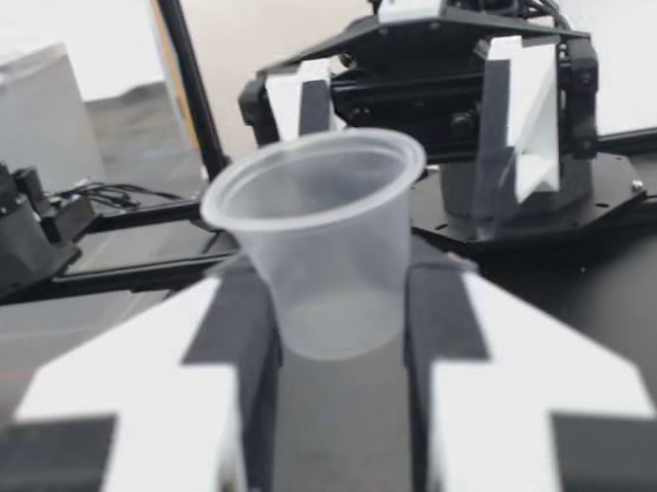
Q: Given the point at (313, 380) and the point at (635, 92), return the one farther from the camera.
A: point at (635, 92)
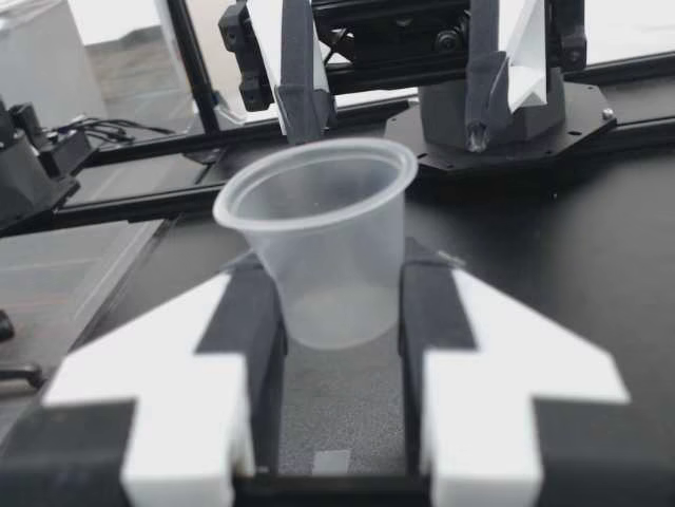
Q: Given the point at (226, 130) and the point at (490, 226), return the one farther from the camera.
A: point at (226, 130)
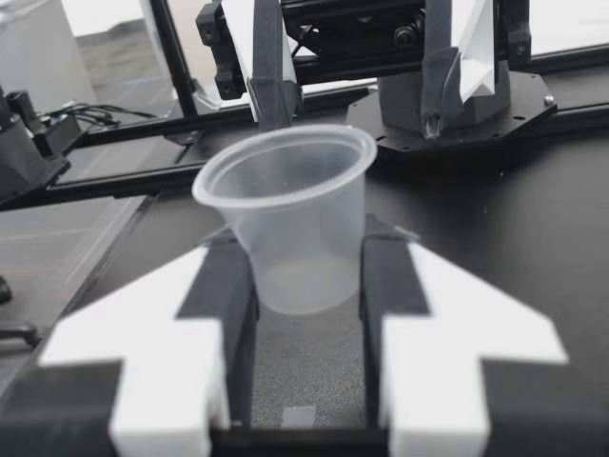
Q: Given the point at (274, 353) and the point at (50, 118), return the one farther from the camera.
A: point at (50, 118)
